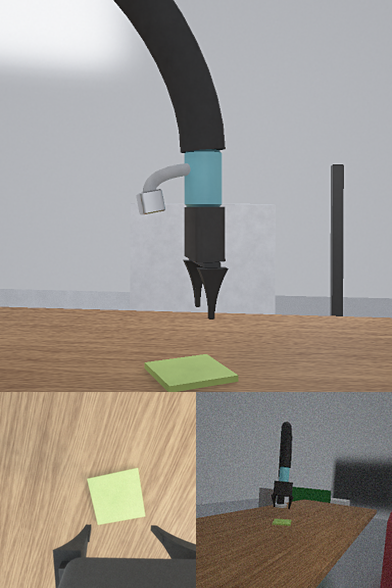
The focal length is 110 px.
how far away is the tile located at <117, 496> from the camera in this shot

17.6cm

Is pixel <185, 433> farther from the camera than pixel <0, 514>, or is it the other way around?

Pixel <0, 514>

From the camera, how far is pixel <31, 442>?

17.4cm

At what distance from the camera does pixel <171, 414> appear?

15.7cm

